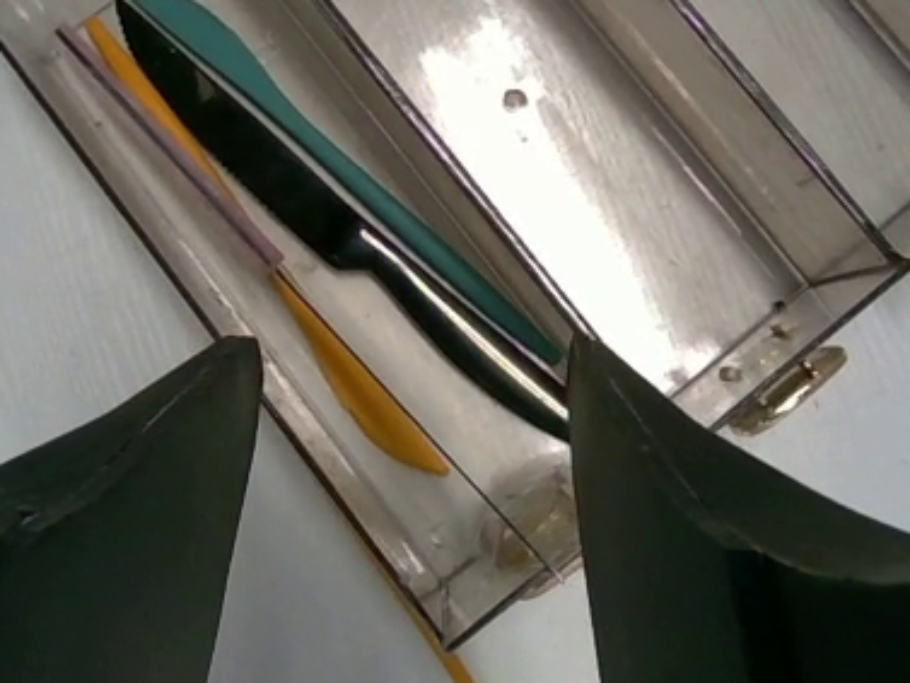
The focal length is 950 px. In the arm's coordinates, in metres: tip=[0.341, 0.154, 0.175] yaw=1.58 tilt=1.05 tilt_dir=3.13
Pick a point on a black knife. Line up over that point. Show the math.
Black knife: pixel (283, 191)
Going straight down, the gripper lands at: (411, 388)
Error right in the picture ≈ -0.042 m
Error up in the picture ≈ 0.063 m
Picture right, in the arm's axes = (cos(yaw), sin(yaw)) = (cos(1.58), sin(1.58)) = (-0.009, 1.000)
Picture up, in the arm's axes = (-sin(yaw), cos(yaw)) = (-1.000, -0.009)
Move = error right × picture right + error up × picture up = -0.042 × (-0.009, 1.000) + 0.063 × (-1.000, -0.009) = (-0.063, -0.043) m
New position = tip + move = (0.341, 0.154) + (-0.063, -0.043) = (0.278, 0.111) m
Length of the move = √((-0.063)² + (-0.043)²) = 0.076 m
Already lined up (within 0.02 m)? 0.076 ≥ 0.02, so no
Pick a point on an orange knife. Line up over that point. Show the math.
Orange knife: pixel (351, 384)
Going straight down, the gripper lands at: (411, 388)
Error right in the picture ≈ -0.019 m
Error up in the picture ≈ 0.001 m
Picture right, in the arm's axes = (cos(yaw), sin(yaw)) = (cos(1.58), sin(1.58)) = (-0.009, 1.000)
Picture up, in the arm's axes = (-sin(yaw), cos(yaw)) = (-1.000, -0.009)
Move = error right × picture right + error up × picture up = -0.019 × (-0.009, 1.000) + 0.001 × (-1.000, -0.009) = (-0.001, -0.019) m
New position = tip + move = (0.341, 0.154) + (-0.001, -0.019) = (0.340, 0.135) m
Length of the move = √((-0.001)² + (-0.019)²) = 0.019 m
Already lined up (within 0.02 m)? 0.019 < 0.02, so yes
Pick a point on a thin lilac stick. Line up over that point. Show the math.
Thin lilac stick: pixel (177, 155)
Going straight down, the gripper lands at: (411, 388)
Error right in the picture ≈ -0.076 m
Error up in the picture ≈ 0.074 m
Picture right, in the arm's axes = (cos(yaw), sin(yaw)) = (cos(1.58), sin(1.58)) = (-0.009, 1.000)
Picture up, in the arm's axes = (-sin(yaw), cos(yaw)) = (-1.000, -0.009)
Move = error right × picture right + error up × picture up = -0.076 × (-0.009, 1.000) + 0.074 × (-1.000, -0.009) = (-0.073, -0.077) m
New position = tip + move = (0.341, 0.154) + (-0.073, -0.077) = (0.268, 0.077) m
Length of the move = √((-0.073)² + (-0.077)²) = 0.106 m
Already lined up (within 0.02 m)? 0.106 ≥ 0.02, so no
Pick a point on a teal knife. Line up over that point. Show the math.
Teal knife: pixel (223, 51)
Going straight down, the gripper lands at: (411, 388)
Error right in the picture ≈ -0.064 m
Error up in the picture ≈ 0.111 m
Picture right, in the arm's axes = (cos(yaw), sin(yaw)) = (cos(1.58), sin(1.58)) = (-0.009, 1.000)
Picture up, in the arm's axes = (-sin(yaw), cos(yaw)) = (-1.000, -0.009)
Move = error right × picture right + error up × picture up = -0.064 × (-0.009, 1.000) + 0.111 × (-1.000, -0.009) = (-0.110, -0.065) m
New position = tip + move = (0.341, 0.154) + (-0.110, -0.065) = (0.231, 0.089) m
Length of the move = √((-0.110)² + (-0.065)²) = 0.128 m
Already lined up (within 0.02 m)? 0.128 ≥ 0.02, so no
